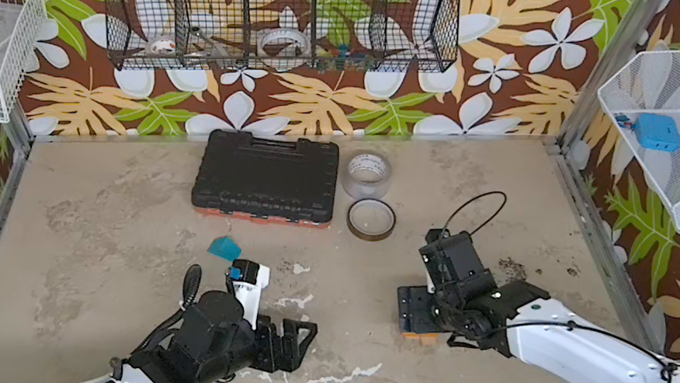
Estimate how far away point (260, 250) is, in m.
1.051
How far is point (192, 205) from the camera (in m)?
1.085
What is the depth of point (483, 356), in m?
0.928
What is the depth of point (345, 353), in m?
0.927
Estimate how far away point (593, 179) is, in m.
1.199
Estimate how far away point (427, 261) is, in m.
0.730
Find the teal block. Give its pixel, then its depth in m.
(223, 247), 1.031 m
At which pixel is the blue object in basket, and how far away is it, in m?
(656, 131), 0.873 m
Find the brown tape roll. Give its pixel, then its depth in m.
(369, 219), 1.093 m
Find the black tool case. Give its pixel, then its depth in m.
(288, 182), 1.087 m
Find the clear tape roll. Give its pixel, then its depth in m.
(367, 174), 1.164 m
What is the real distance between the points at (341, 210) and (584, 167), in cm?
56.2
